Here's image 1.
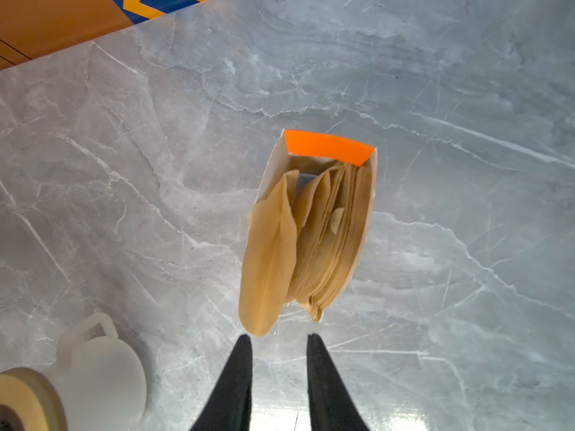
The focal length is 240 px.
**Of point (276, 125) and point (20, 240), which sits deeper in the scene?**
point (20, 240)

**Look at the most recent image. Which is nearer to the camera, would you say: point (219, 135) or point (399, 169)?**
point (399, 169)

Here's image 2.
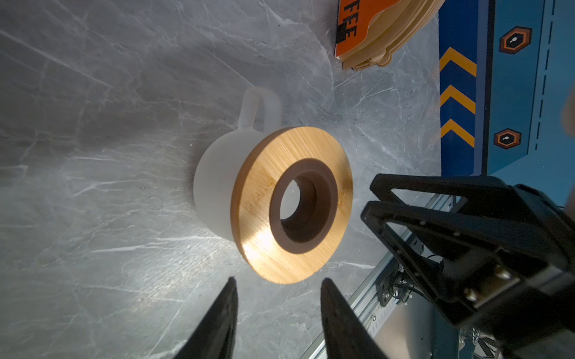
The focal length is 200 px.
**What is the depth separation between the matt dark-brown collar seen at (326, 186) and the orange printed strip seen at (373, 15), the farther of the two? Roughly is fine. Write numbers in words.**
eight centimetres

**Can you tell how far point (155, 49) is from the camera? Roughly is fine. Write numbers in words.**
sixteen centimetres

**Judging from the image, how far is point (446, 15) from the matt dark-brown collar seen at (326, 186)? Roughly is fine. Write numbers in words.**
sixty centimetres

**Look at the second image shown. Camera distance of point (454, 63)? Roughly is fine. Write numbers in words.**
forty-nine centimetres

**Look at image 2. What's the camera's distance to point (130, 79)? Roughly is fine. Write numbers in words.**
fifteen centimetres

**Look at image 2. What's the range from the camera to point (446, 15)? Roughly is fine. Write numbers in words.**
forty-seven centimetres

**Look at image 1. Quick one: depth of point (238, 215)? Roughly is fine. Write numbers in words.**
twenty-seven centimetres

